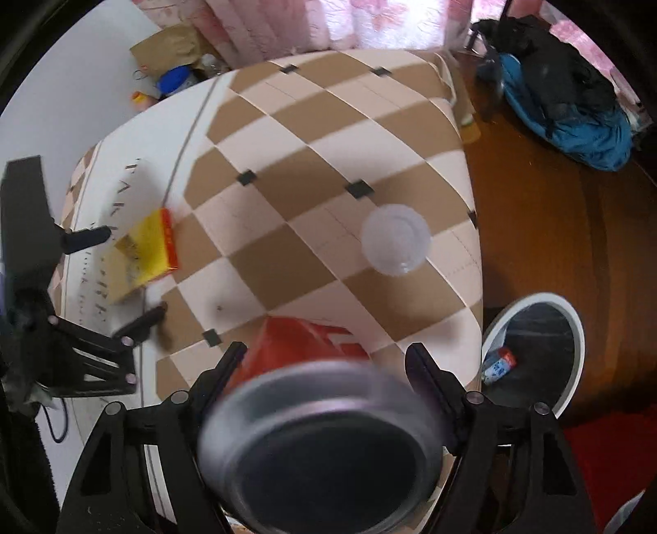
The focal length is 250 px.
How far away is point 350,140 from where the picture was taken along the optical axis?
15.4cm

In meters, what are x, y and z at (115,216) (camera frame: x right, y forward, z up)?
(-0.226, 0.196, 0.067)

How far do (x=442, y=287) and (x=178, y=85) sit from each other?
956 mm

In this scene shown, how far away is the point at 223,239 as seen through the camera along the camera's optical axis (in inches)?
6.52

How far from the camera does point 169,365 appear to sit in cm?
17.1

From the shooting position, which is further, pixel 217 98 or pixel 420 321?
pixel 217 98

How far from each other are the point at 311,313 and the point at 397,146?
0.403 feet

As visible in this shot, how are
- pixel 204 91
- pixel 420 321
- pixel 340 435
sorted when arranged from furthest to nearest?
pixel 204 91, pixel 420 321, pixel 340 435

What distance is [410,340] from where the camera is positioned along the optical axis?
5.54 inches

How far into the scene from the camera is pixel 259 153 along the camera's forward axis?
0.541 ft

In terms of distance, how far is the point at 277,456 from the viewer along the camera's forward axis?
58mm

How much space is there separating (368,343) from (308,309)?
4.1 cm

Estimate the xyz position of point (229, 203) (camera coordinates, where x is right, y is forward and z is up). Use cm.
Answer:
(-6.8, 16.6, 5.3)

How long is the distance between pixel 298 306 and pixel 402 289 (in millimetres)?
63

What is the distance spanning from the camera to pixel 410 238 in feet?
0.47

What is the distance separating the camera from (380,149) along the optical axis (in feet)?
0.49

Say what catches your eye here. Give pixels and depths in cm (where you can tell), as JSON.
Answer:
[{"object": "red soda can", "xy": [311, 406]}, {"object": "white plastic lid", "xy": [396, 244], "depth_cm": 14.5}, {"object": "white-rimmed trash bin", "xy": [534, 353], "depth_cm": 36.3}]

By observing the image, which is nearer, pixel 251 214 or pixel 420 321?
pixel 420 321
